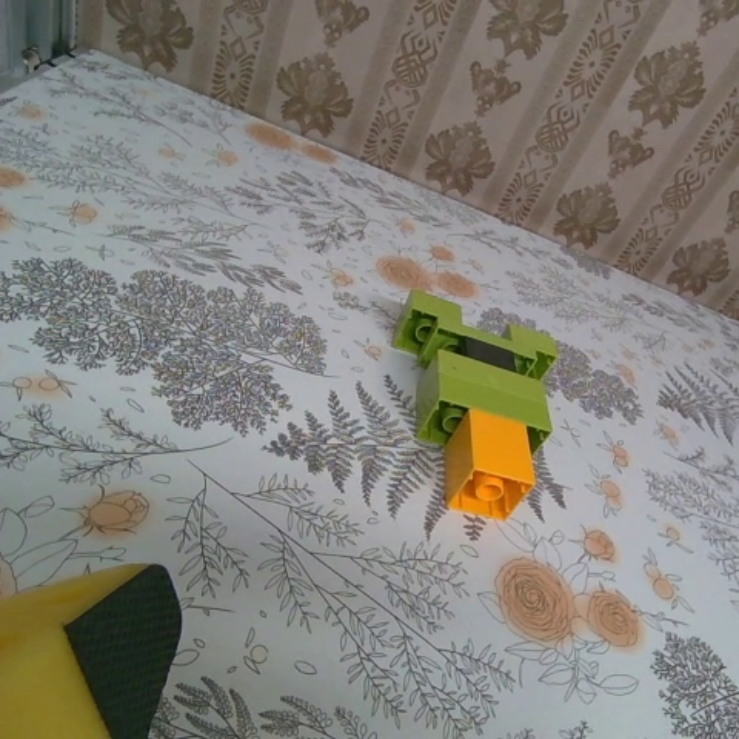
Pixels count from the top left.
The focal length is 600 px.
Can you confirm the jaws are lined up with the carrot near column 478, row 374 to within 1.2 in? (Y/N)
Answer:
N
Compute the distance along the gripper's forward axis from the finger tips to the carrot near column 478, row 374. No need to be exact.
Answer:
Around 8 in to go.
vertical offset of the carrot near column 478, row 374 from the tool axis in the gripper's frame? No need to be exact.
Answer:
The gripper should go 3 in down.
